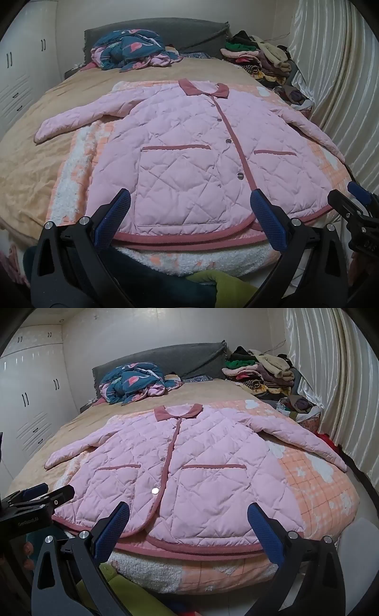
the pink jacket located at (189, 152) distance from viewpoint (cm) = 29.1
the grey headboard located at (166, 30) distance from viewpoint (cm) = 149.7
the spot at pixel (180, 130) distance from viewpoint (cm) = 35.1
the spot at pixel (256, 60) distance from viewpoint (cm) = 143.3
